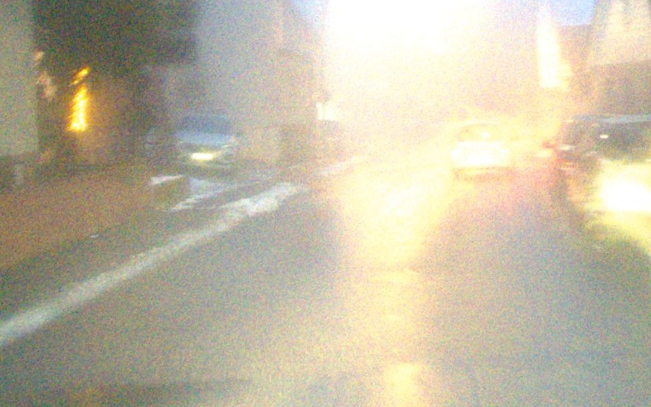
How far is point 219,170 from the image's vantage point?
34.8 m

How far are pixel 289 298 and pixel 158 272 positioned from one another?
3.30 m

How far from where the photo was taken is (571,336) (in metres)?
8.72

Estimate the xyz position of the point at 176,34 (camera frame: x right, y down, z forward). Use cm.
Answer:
(-257, -279, 2185)

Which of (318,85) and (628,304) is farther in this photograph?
(318,85)

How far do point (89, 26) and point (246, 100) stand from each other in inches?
874

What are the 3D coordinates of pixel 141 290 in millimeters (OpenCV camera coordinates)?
(-1782, 802, 12567)

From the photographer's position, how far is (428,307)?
10.4m

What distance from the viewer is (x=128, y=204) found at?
1992 centimetres

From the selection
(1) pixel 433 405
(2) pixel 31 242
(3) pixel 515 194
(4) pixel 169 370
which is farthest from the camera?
(3) pixel 515 194

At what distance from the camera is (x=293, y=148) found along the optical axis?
49.1 m

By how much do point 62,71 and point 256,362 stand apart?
1293 cm

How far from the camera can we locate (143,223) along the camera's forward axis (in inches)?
793

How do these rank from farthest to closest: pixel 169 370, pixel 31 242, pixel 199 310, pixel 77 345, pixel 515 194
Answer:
pixel 515 194
pixel 31 242
pixel 199 310
pixel 77 345
pixel 169 370

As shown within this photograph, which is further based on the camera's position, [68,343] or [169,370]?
[68,343]

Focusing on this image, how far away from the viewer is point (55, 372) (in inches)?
337

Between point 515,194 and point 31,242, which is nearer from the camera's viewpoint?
point 31,242

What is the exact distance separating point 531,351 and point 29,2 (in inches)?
472

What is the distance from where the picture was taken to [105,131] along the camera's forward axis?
2844 cm

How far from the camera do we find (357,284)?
40.2 feet

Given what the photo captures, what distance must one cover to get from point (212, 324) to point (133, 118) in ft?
40.7

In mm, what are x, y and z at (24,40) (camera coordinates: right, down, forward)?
(-4179, -2187, 17954)

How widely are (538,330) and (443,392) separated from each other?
2063 millimetres
